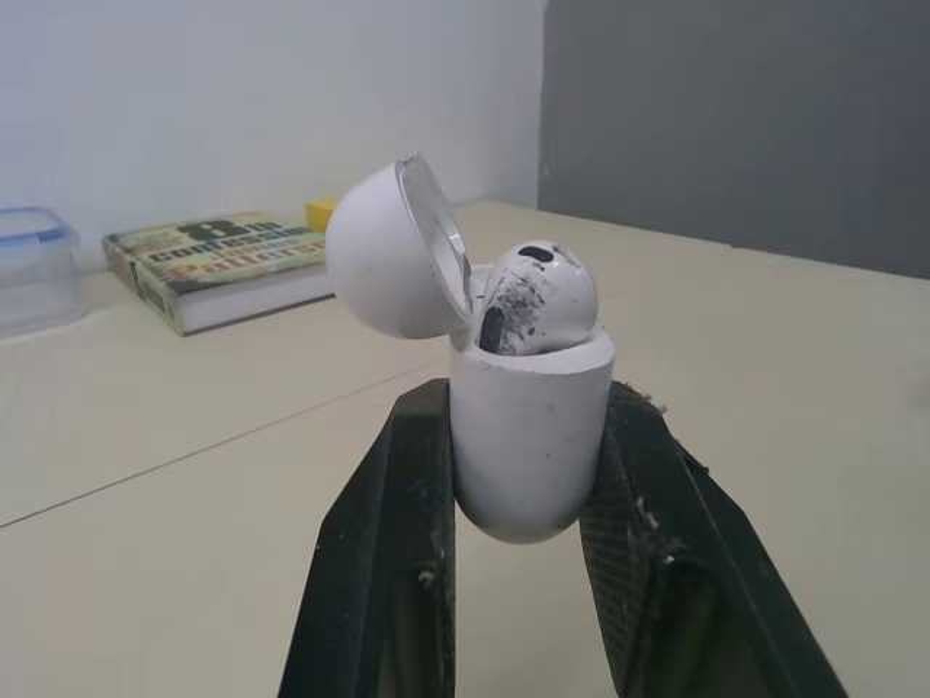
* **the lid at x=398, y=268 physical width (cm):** 1.8
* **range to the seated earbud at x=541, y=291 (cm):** 6.6
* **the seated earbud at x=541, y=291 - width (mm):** 14
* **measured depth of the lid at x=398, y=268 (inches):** 2.5
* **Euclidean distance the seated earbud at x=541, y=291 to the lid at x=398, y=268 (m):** 0.017
